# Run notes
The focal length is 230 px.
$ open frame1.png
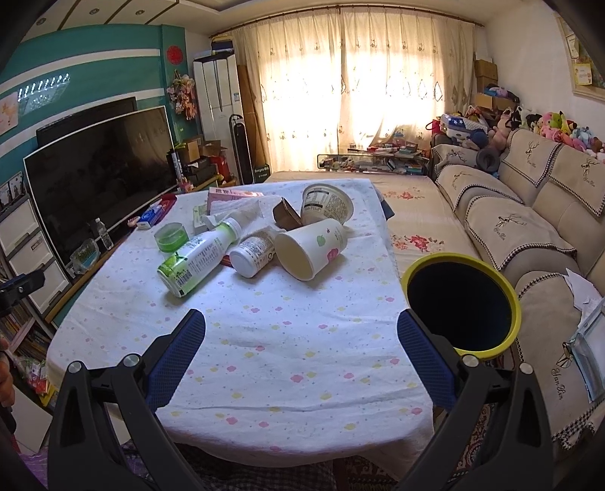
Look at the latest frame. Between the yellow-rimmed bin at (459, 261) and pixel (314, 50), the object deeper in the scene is pixel (314, 50).
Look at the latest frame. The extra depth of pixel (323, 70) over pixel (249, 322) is 75.5 inches.
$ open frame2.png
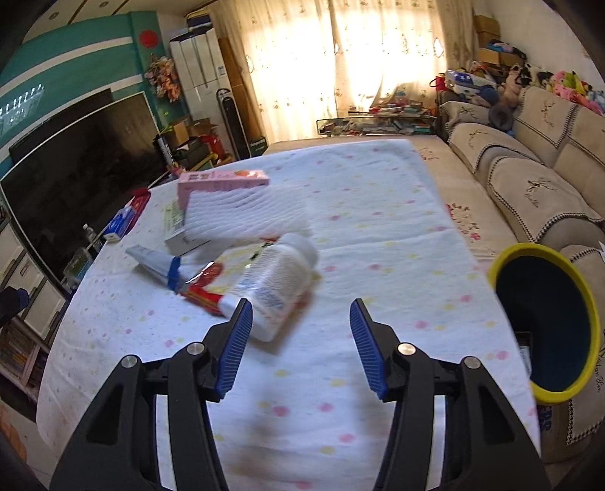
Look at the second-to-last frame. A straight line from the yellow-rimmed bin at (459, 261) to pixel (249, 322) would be 15.6 inches long.
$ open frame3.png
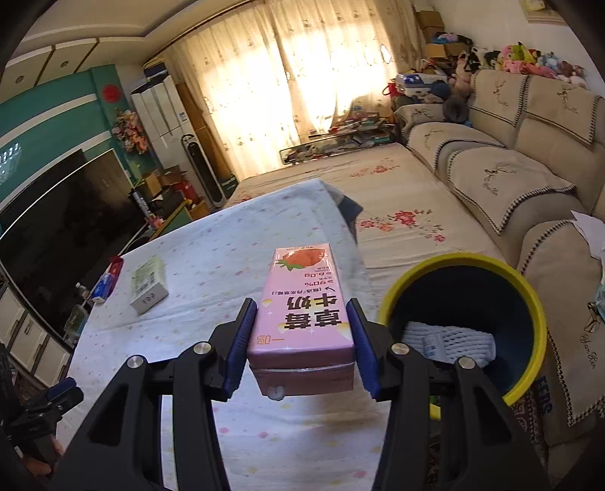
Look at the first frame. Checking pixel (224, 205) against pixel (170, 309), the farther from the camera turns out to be pixel (224, 205).
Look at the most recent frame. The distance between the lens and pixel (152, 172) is 72.9 inches.
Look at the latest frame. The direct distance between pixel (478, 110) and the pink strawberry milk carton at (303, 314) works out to 82.2 inches.
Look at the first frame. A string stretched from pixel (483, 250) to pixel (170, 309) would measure 53.0 inches.
